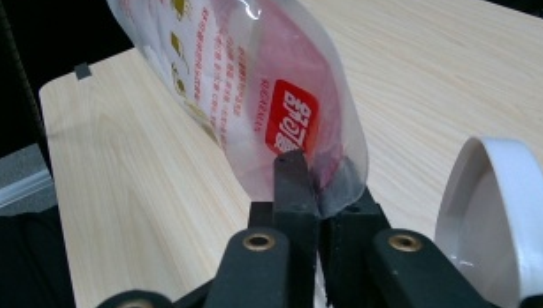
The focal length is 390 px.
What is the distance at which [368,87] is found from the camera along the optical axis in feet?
1.42

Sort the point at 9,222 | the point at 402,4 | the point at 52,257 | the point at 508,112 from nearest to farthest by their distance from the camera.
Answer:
the point at 508,112 → the point at 52,257 → the point at 9,222 → the point at 402,4

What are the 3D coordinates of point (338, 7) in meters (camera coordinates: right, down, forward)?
(0.104, -0.225, 0.592)

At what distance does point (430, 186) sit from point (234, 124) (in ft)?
0.82

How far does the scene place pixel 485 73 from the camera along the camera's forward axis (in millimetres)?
418

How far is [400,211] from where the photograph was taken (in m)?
0.31

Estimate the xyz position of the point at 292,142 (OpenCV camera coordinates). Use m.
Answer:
(0.006, -0.003, 0.102)

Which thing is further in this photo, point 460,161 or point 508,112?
point 508,112

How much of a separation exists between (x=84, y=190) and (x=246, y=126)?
0.33m

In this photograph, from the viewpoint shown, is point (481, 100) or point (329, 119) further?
point (481, 100)

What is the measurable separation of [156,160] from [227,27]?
32.9 centimetres

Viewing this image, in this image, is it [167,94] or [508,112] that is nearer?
[508,112]

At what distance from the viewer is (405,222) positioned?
11.87 inches

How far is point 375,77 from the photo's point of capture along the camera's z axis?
0.45 metres

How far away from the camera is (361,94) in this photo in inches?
16.82

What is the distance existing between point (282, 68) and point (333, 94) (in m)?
0.01

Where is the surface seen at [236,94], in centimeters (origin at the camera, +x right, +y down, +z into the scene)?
(-1.0, -1.7, 11.0)

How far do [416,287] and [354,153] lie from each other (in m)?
0.03

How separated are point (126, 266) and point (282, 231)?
27.7 cm

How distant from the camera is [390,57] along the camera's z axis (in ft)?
1.55

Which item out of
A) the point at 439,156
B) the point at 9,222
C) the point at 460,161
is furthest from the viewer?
the point at 9,222

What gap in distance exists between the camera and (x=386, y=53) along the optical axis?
477 mm

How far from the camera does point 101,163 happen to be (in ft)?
1.37
